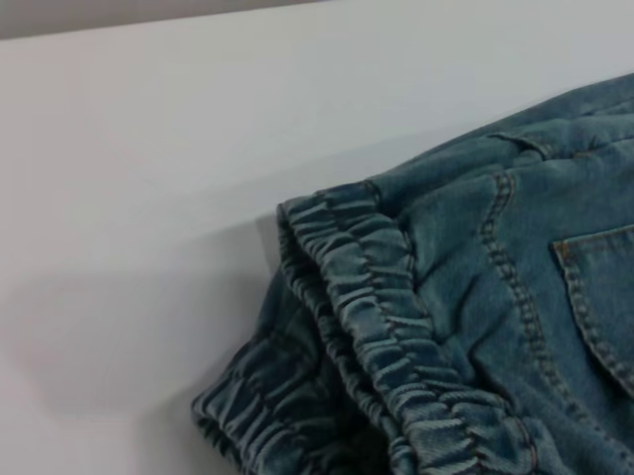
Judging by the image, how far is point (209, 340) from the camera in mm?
233

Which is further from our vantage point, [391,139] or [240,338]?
[391,139]

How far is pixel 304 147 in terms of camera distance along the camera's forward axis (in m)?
0.290

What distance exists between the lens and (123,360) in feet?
0.726

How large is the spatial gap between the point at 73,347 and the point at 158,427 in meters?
0.042

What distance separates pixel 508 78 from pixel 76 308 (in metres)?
0.267

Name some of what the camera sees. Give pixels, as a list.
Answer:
- puckered waistband [396, 337]

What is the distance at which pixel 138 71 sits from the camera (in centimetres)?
28.8

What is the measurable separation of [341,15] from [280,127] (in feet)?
0.313

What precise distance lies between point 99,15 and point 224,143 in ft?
0.360

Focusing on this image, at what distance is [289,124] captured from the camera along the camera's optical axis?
29.5cm

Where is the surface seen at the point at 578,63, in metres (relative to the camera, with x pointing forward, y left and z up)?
(0.377, -0.165, 0.110)

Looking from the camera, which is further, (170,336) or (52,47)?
(52,47)

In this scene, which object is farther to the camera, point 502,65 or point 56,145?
point 502,65

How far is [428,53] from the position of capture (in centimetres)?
34.6

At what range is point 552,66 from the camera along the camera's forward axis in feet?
1.209

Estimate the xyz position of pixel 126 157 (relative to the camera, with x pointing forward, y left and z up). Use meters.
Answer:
(0.263, 0.080, 0.036)

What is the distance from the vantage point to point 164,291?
238mm
